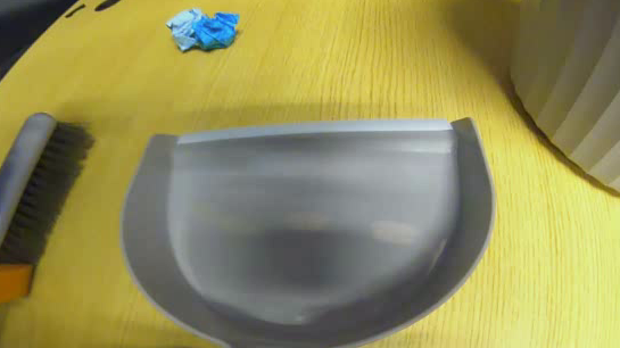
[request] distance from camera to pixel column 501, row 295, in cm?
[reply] 16.0 centimetres
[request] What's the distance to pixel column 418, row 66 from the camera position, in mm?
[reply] 269 millimetres
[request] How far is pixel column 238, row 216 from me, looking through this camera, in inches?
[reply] 8.1 inches
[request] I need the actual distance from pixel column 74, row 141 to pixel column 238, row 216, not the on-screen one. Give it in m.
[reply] 0.203 metres
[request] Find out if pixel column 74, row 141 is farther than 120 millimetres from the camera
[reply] Yes
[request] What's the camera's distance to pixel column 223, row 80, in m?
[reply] 0.291 metres
